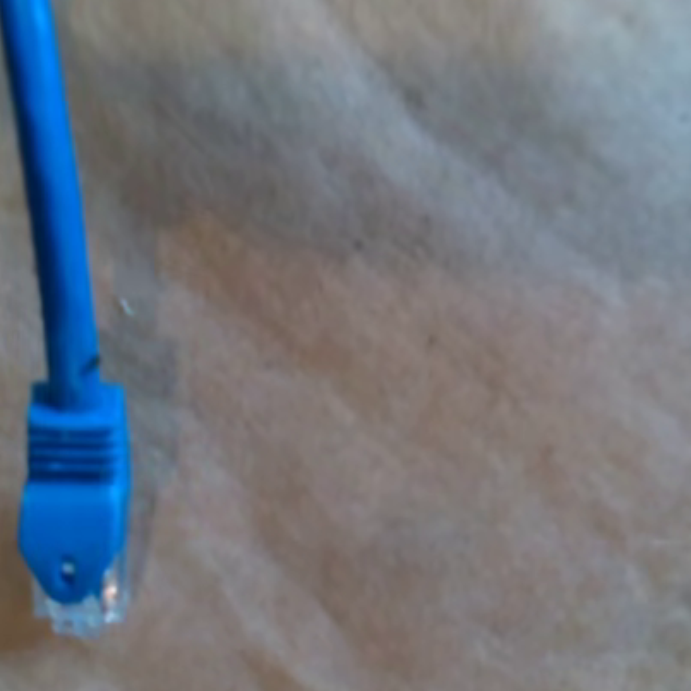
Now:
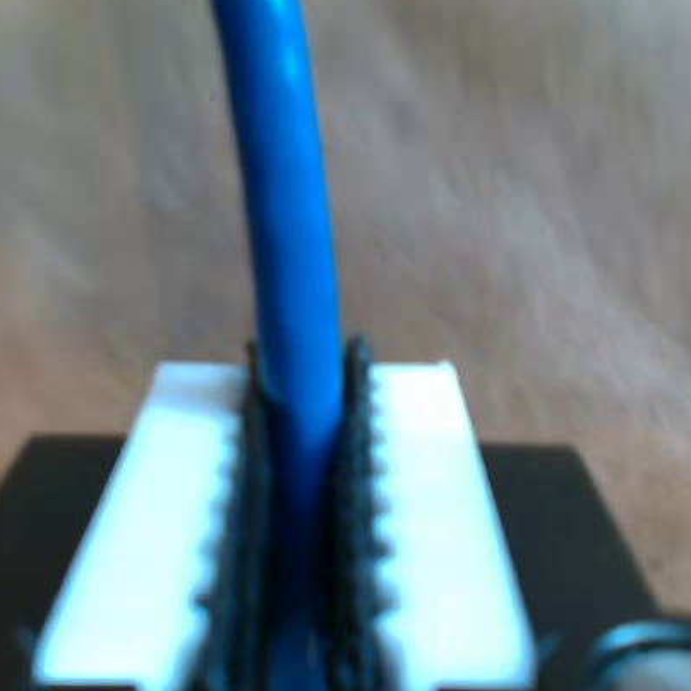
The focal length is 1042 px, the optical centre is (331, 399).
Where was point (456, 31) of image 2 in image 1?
out of view
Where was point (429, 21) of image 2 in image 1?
out of view
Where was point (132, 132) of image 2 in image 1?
out of view
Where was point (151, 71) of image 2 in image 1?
out of view
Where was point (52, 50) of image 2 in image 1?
out of view
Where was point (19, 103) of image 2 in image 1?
out of view
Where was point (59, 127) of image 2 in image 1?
out of view
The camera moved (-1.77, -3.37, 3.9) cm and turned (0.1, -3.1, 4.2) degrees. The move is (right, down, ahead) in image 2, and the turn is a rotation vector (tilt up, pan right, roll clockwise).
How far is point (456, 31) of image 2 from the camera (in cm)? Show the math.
Match in image 1: out of view, so can't triangulate
Depth ≈ 13.6 cm
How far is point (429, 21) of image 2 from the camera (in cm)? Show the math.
Match in image 1: out of view, so can't triangulate
Depth ≈ 13.6 cm
